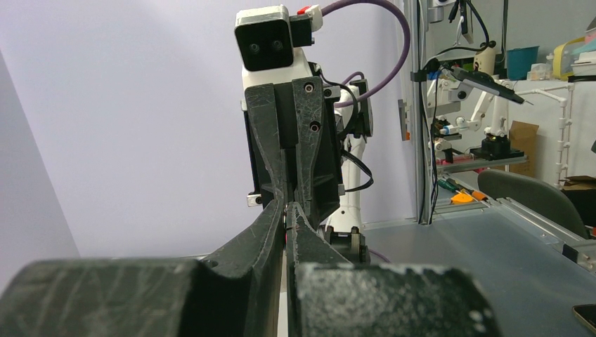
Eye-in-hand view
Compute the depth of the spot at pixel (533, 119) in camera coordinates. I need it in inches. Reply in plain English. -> Approximately 96.2 in.
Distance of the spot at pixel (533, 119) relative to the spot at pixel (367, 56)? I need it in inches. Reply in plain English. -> About 94.5 in, straight-line.
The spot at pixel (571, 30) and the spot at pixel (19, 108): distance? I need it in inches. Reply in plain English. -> I get 137.2 in.
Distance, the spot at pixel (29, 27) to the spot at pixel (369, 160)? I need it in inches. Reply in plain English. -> approx 37.2 in
